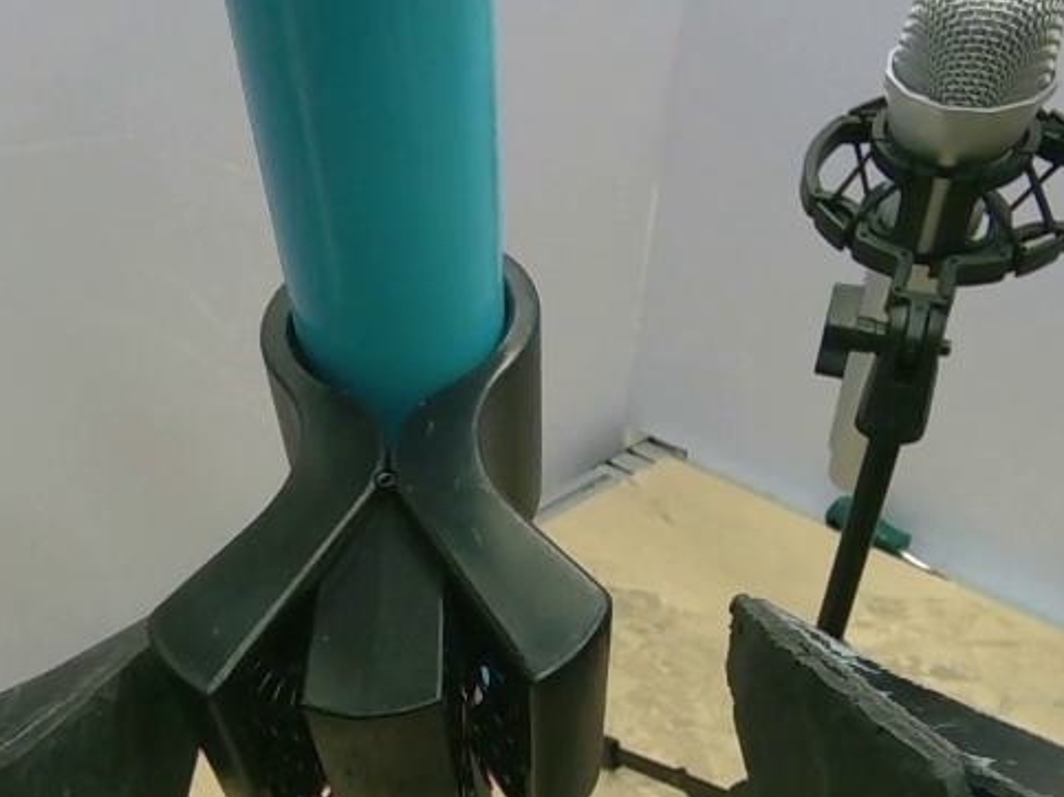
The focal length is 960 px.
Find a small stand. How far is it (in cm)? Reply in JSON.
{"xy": [380, 641], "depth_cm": 10.7}
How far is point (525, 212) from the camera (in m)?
0.656
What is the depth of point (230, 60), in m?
0.468
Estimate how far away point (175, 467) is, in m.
0.539
